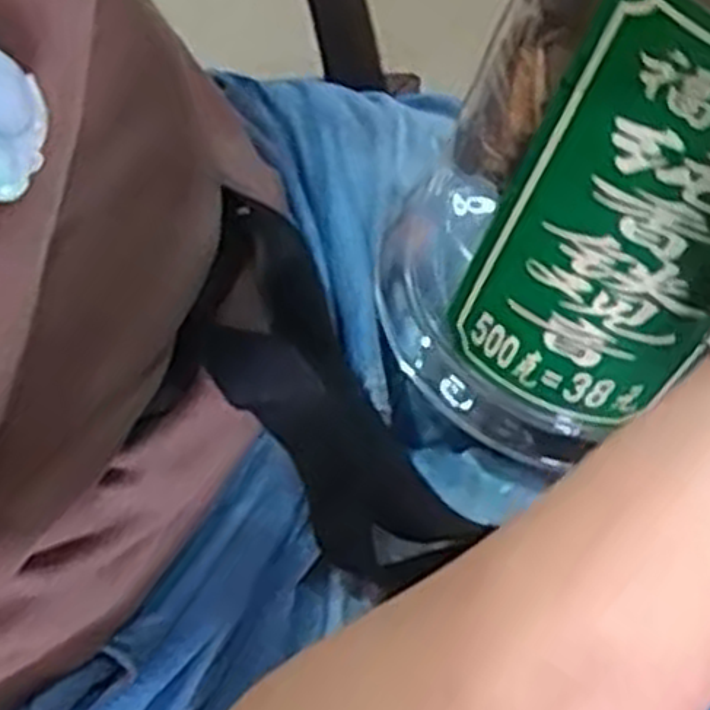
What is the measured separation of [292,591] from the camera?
0.442 meters

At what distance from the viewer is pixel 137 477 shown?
373mm

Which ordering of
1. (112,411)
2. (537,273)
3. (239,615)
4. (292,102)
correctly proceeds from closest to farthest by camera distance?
1. (112,411)
2. (537,273)
3. (239,615)
4. (292,102)

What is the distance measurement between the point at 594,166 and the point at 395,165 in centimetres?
20.1

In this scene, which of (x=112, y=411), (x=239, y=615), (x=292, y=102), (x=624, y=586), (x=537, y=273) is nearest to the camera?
(x=624, y=586)

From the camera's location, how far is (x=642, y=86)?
1.002ft

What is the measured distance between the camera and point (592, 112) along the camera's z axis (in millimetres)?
325

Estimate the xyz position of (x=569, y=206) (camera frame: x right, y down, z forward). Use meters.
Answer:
(0.074, -0.051, 0.354)

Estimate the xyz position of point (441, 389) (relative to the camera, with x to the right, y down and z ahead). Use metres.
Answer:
(0.038, 0.015, 0.456)

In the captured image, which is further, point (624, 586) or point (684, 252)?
point (684, 252)

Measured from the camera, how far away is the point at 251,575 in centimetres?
43.8

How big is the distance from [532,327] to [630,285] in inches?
2.04

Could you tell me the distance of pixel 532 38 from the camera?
0.349 meters

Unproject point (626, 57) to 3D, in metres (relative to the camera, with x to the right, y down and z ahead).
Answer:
(0.081, -0.088, 0.304)

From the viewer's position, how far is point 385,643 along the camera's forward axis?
0.214 meters

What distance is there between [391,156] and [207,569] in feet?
0.740

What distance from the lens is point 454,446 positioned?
0.445m

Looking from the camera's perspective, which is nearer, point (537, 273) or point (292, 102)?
point (537, 273)

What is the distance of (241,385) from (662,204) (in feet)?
0.508

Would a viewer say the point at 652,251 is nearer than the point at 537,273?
Yes

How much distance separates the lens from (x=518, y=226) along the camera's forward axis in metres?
0.376

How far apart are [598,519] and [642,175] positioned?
15.8 centimetres
